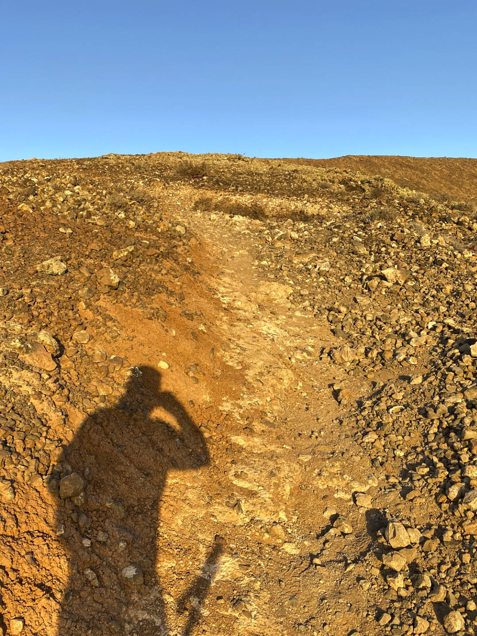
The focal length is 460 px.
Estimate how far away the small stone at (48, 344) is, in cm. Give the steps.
Edge pixels: (38, 332), (59, 353)
Actual size ≈ 30.5 cm
Size in the image = √((59 − 38)² + (353 − 332)²) = 30 px
Distance = focal length × actual size / size in the image = 460 × 30.5 / 30 = 467.7 cm
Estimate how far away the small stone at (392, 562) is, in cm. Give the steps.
Edge pixels: (382, 561), (406, 561)
Actual size ≈ 19.1 cm
Size in the image = 406 − 382 = 24 px
Distance = focal length × actual size / size in the image = 460 × 19.1 / 24 = 366.1 cm
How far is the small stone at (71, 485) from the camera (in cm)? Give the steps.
Edge pixels: (72, 472), (71, 497)
Actual size ≈ 19.3 cm
Size in the image = √((72 − 71)² + (497 − 472)²) = 25 px
Distance = focal length × actual size / size in the image = 460 × 19.3 / 25 = 355.1 cm
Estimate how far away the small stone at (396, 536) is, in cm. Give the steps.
Edge pixels: (397, 521), (397, 548)
Actual size ≈ 22.1 cm
Size in the image = 548 − 521 = 27 px
Distance = focal length × actual size / size in the image = 460 × 22.1 / 27 = 376.5 cm
